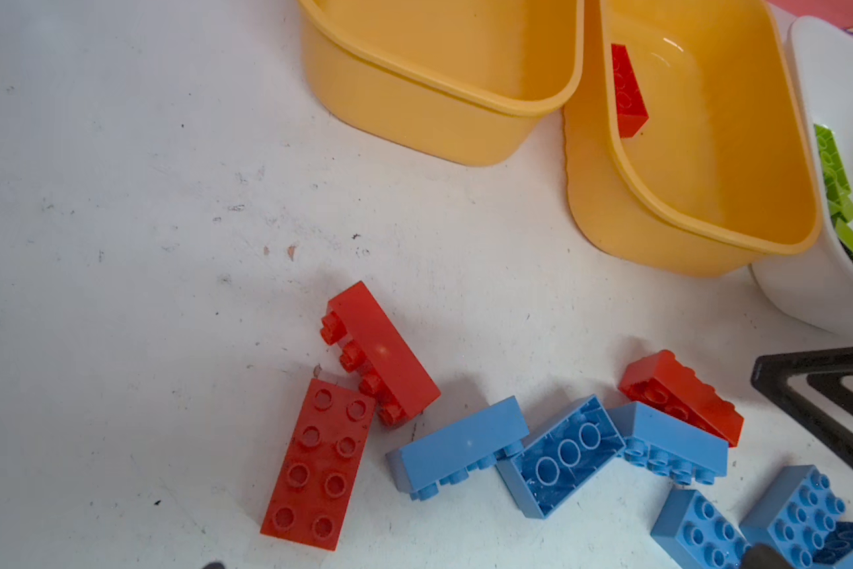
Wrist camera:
### Give your best guess for how wide the red lego at pixel x=335, y=417 is.
1.2 inches

